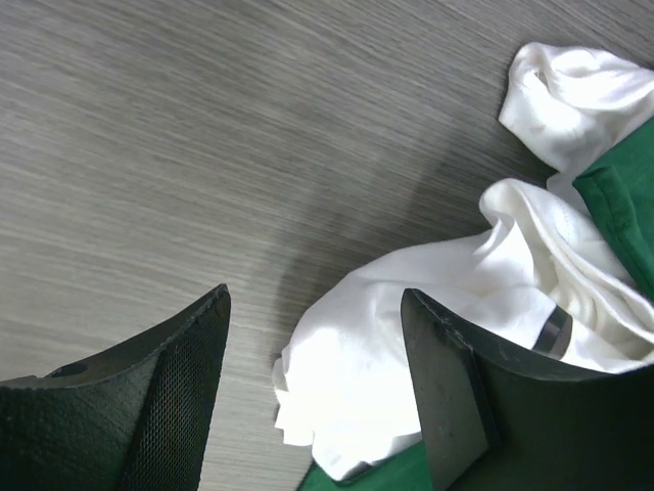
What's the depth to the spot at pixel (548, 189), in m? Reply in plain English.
The spot at pixel (548, 189) lies at roughly 0.245 metres from the camera.

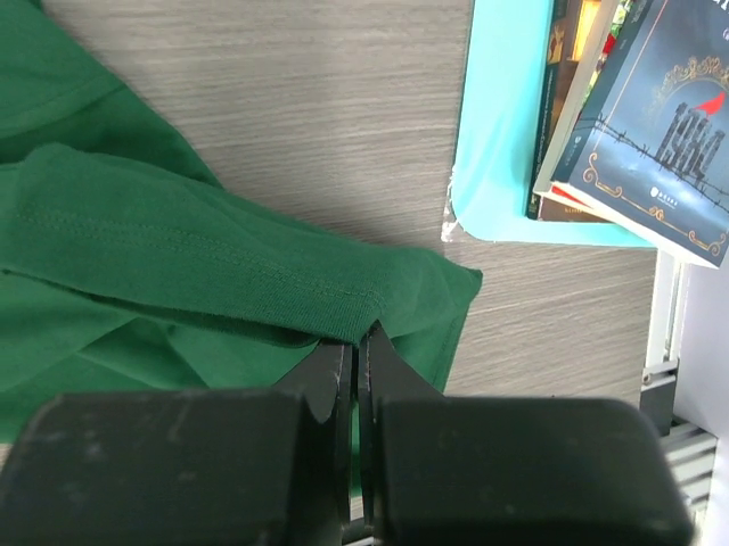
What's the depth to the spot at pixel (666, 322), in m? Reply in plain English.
The spot at pixel (666, 322) lies at roughly 0.412 metres from the camera.

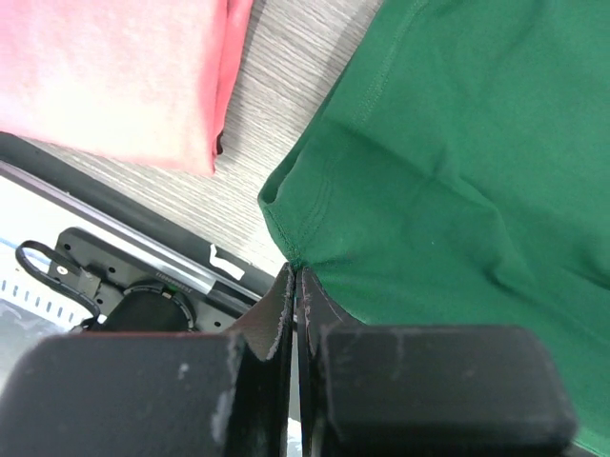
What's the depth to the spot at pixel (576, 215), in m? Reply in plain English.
The spot at pixel (576, 215) lies at roughly 0.258 metres from the camera.

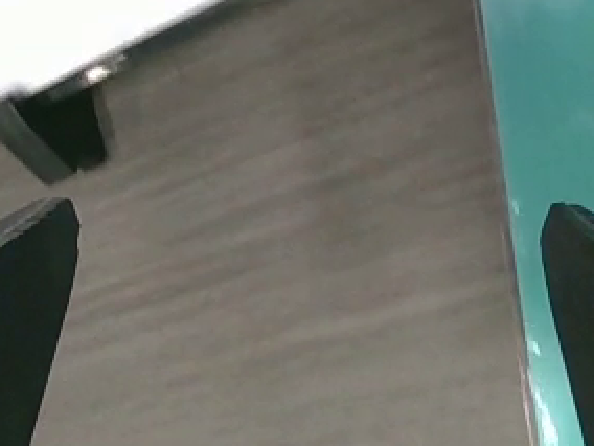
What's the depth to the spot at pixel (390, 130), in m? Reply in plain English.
The spot at pixel (390, 130) lies at roughly 0.225 metres from the camera.

